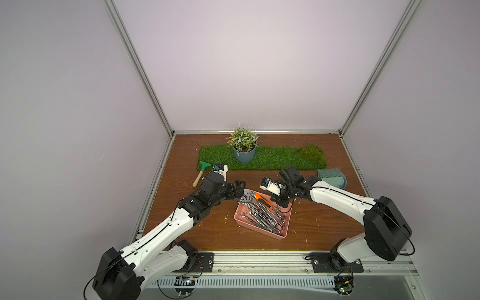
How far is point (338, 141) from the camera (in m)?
1.202
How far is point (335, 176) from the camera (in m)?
0.999
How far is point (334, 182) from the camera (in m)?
0.971
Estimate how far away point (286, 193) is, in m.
0.733
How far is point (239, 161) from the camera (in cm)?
105.9
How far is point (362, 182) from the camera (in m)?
1.042
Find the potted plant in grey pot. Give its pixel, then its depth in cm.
(243, 139), 94.7 cm
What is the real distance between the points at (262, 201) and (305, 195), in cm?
27.4
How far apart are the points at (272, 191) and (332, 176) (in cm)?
43.3
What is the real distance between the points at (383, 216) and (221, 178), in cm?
48.1
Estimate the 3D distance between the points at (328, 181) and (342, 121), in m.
0.451
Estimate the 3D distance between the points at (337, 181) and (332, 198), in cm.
49.5
